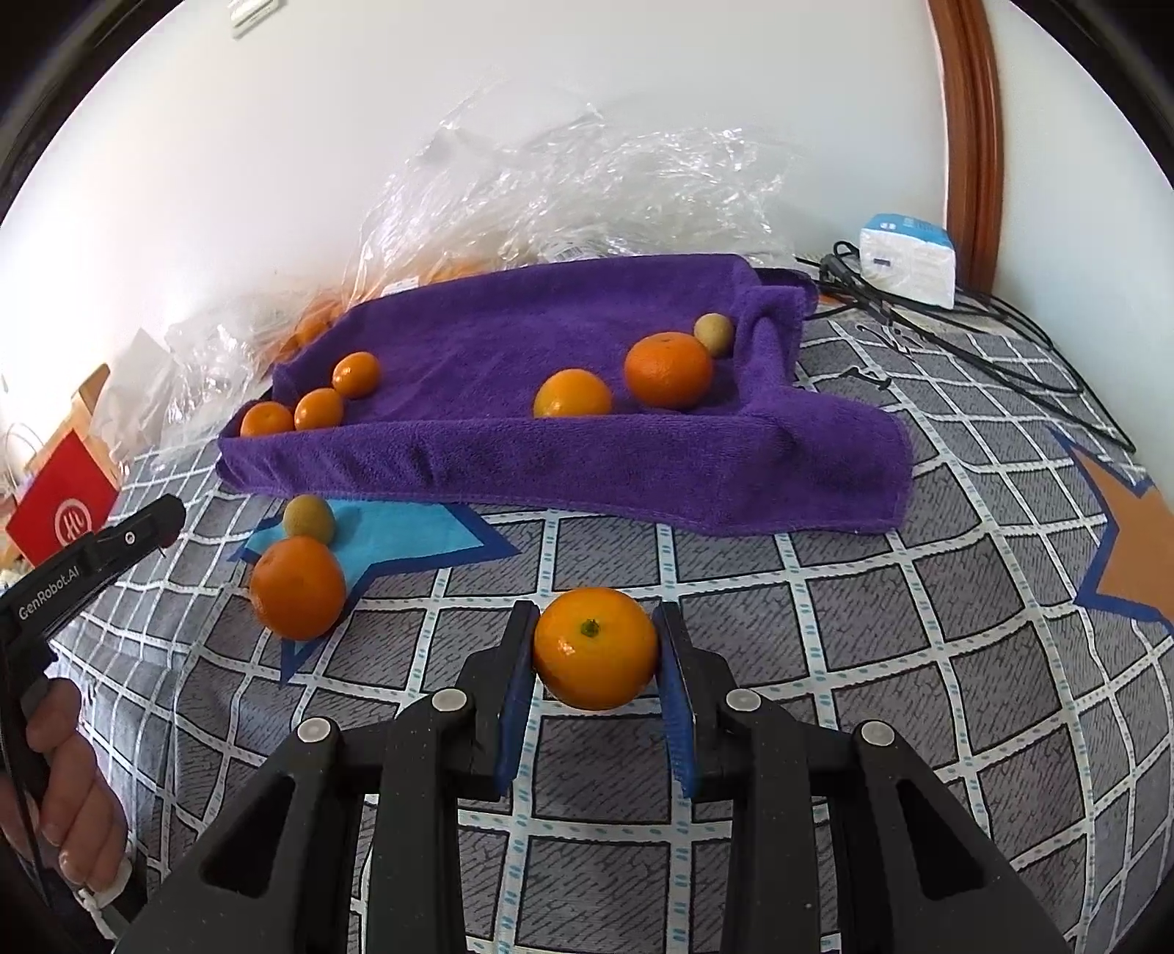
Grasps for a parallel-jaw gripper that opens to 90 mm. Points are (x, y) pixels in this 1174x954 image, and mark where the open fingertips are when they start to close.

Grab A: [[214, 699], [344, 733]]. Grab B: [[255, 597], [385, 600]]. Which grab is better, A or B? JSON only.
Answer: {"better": "B", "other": "misses"}

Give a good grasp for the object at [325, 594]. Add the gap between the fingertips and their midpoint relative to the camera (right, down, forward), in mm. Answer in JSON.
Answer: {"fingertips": [[267, 696], [343, 519]], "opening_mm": 88, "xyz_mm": [-118, 41, 154]}

